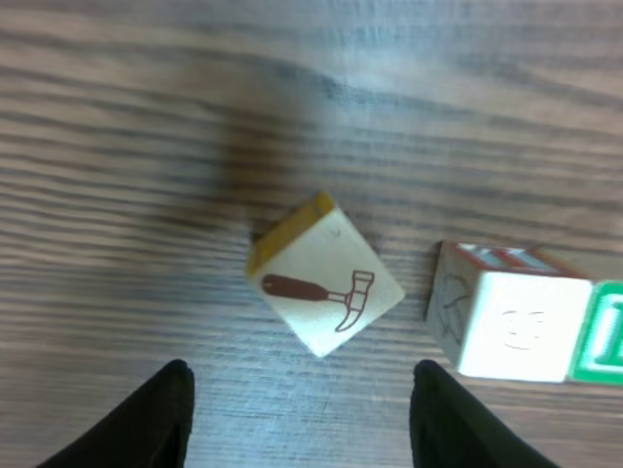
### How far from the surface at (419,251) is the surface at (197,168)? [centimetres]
7.4 cm.

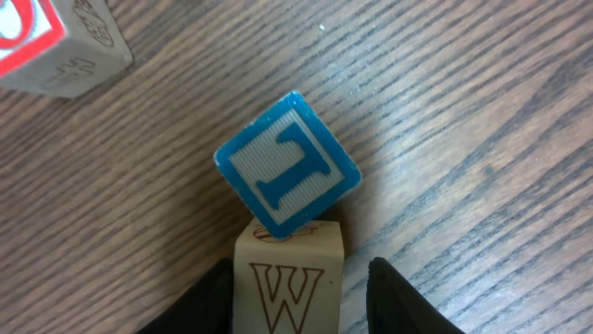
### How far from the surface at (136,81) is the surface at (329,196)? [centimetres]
8.5 cm.

